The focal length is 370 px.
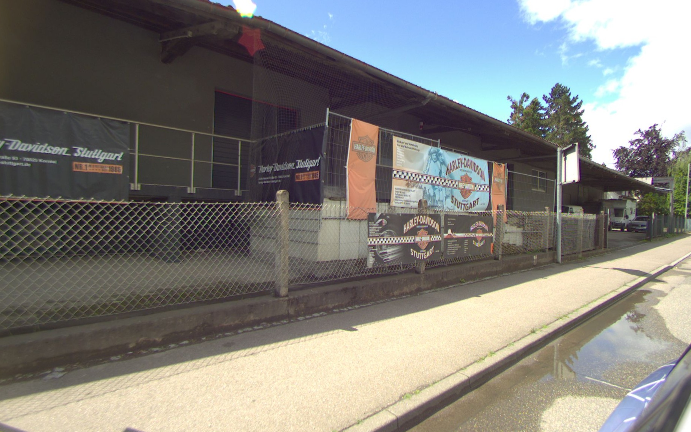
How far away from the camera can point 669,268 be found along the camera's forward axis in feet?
37.4

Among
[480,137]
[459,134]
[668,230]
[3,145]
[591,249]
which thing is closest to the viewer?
[3,145]

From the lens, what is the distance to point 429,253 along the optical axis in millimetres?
6552

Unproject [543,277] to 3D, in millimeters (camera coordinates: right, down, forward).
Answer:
(4352, 1293, 8292)

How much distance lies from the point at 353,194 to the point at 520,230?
7.24 meters

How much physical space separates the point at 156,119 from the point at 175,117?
42cm

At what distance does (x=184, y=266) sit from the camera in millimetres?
6789

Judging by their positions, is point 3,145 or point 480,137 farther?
point 480,137

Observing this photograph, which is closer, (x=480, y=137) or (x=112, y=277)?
(x=112, y=277)

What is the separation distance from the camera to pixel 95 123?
6203 millimetres

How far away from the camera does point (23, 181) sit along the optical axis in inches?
220

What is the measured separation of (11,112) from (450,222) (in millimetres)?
7335

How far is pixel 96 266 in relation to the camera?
21.0 ft

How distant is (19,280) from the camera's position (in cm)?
524

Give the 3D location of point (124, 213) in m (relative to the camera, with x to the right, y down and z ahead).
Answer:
(-4.75, -0.04, 7.95)

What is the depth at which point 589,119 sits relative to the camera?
190 feet

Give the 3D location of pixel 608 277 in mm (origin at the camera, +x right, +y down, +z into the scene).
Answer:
(6109, 1376, 8785)

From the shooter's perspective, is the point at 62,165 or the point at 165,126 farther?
the point at 165,126

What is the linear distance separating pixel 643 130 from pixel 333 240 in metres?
78.8

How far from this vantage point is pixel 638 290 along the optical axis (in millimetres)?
8211

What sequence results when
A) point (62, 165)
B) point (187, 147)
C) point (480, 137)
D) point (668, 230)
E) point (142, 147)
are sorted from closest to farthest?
point (62, 165)
point (142, 147)
point (187, 147)
point (480, 137)
point (668, 230)

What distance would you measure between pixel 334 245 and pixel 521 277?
14.3 ft

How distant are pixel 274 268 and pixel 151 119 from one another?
4.45 meters
